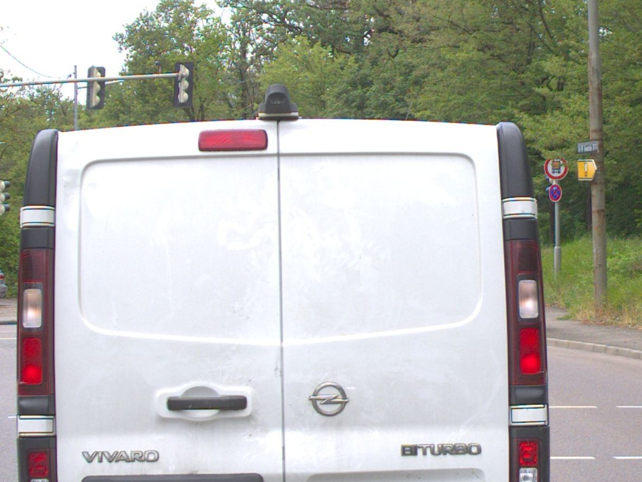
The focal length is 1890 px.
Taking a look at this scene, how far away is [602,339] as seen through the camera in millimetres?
27293

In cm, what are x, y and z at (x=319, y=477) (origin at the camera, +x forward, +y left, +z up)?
(606, 0, -76)

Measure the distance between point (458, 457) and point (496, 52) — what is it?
193ft

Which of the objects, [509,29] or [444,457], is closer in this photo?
[444,457]

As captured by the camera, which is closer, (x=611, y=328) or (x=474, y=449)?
(x=474, y=449)

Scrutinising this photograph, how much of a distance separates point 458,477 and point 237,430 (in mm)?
729

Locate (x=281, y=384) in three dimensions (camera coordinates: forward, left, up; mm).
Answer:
(6068, 128, -458)

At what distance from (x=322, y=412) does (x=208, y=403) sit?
1.21 ft

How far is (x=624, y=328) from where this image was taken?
98.5 ft

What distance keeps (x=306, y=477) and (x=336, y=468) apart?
0.34ft

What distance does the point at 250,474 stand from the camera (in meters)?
6.06

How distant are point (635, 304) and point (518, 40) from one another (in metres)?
37.0

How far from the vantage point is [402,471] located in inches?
240

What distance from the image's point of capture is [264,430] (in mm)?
6082

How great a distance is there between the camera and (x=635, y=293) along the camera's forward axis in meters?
32.0

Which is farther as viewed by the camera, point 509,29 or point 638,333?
point 509,29

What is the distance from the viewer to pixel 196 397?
608cm

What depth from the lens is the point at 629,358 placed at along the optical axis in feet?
81.4

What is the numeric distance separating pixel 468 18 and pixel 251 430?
203ft

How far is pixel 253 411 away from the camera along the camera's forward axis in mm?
6065

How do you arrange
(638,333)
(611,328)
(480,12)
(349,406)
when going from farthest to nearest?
(480,12)
(611,328)
(638,333)
(349,406)

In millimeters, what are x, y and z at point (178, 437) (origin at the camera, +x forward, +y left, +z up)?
(6098, 458, -630)

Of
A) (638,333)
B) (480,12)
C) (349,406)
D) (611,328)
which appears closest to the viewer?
(349,406)
